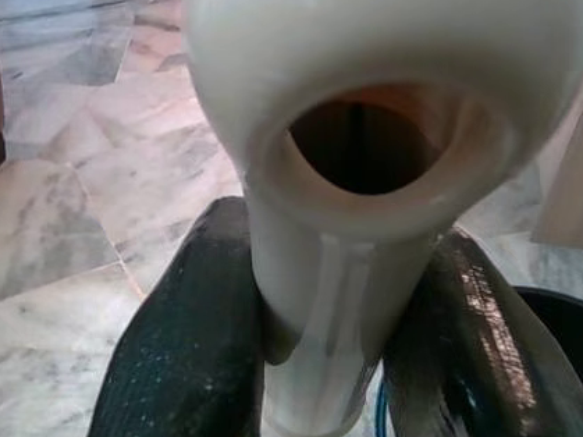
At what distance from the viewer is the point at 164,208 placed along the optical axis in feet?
3.699

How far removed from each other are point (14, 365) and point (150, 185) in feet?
1.439

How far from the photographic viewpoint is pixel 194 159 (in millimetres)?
1240

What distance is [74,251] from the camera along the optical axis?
1046 mm

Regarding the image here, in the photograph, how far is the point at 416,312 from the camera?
0.236 ft

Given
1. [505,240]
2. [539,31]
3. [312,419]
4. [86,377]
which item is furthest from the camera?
[505,240]

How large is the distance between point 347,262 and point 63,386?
2.954 feet

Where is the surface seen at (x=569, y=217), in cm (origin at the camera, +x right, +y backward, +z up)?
(48.0, -99.3, 0.2)

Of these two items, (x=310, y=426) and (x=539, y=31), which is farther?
(x=310, y=426)

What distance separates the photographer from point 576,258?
101.7 cm

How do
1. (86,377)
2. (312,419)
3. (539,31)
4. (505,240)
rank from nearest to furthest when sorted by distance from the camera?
(539,31)
(312,419)
(86,377)
(505,240)

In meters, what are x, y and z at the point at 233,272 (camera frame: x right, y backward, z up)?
(-0.007, -0.071, -0.007)

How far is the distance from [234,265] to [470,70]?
0.036m

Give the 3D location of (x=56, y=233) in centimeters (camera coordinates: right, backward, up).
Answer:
(-45.3, -108.2, -2.8)

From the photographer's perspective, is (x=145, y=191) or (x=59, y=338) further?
(x=145, y=191)

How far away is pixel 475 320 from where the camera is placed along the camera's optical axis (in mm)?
67

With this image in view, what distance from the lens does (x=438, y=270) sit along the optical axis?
7.4 cm

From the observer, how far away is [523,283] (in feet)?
3.197

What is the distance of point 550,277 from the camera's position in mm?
983

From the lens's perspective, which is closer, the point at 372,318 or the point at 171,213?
the point at 372,318

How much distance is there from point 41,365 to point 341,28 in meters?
0.945
